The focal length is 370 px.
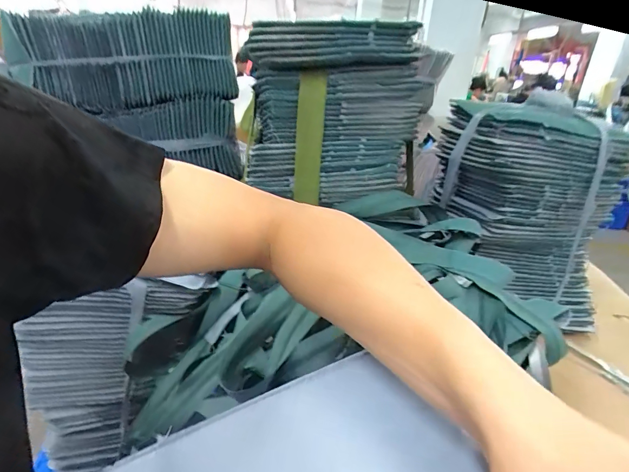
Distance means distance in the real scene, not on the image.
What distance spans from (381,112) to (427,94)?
659mm

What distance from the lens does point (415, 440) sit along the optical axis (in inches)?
9.47

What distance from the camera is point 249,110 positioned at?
2.356ft

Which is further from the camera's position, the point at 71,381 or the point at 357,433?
the point at 71,381

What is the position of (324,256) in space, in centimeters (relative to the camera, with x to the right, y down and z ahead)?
(0.8, 1.6, 28.6)

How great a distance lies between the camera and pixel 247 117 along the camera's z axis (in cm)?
73.8

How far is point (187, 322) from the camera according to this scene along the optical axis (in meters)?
0.631

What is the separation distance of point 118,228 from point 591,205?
773mm

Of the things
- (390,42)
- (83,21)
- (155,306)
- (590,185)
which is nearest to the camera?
(390,42)

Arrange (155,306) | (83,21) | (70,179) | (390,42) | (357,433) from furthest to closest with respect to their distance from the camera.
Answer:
(83,21) > (155,306) > (390,42) > (357,433) > (70,179)

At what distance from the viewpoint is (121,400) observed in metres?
0.650

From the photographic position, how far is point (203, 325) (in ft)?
2.152

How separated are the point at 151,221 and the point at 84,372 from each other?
1.738 ft

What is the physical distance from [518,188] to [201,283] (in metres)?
0.569

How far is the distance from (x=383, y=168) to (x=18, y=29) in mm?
858

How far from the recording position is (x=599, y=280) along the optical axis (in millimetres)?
898

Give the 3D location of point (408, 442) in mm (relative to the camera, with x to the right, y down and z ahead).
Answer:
(61, 134, 240)

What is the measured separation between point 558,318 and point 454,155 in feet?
1.118

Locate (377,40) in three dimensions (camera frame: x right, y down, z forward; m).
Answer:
(0.093, -0.292, 0.551)

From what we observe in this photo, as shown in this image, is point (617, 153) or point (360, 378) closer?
point (360, 378)

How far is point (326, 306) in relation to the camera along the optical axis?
294 millimetres

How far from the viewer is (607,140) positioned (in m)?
0.627

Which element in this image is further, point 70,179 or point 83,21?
point 83,21
